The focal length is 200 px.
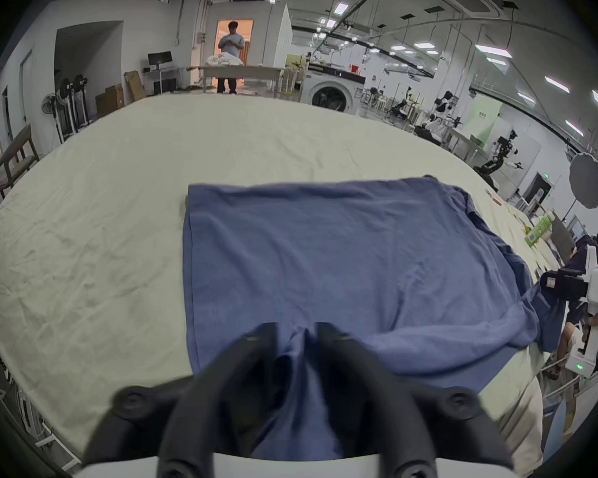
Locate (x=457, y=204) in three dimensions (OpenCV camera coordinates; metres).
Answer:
(0.354, -0.077, 0.350)

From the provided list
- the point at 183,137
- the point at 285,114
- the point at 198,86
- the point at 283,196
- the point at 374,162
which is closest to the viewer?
the point at 283,196

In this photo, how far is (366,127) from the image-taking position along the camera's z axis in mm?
684

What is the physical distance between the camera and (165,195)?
21.4 centimetres

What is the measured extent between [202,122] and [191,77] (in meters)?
6.493

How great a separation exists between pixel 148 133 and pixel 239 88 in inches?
219.46

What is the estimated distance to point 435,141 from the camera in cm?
367.2

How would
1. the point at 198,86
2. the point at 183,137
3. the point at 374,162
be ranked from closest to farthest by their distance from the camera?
the point at 183,137, the point at 374,162, the point at 198,86

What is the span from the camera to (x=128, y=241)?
16.0 cm

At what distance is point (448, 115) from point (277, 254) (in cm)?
551.5

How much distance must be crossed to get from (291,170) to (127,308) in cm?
28.6

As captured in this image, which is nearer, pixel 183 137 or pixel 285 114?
pixel 183 137

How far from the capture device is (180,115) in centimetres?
44.7

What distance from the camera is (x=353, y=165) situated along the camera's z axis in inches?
14.71

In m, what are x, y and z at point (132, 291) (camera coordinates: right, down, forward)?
(-0.146, 0.046, 0.130)

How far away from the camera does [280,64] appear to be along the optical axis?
4.818m

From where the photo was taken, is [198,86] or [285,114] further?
[198,86]

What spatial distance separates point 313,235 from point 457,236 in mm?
272

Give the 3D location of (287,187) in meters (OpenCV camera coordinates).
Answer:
(-0.015, -0.067, 0.253)

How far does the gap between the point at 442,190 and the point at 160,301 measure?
19.56 inches

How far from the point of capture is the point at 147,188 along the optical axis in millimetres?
216

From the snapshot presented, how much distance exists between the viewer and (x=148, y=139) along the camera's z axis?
316 millimetres

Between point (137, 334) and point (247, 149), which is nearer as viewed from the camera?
point (137, 334)
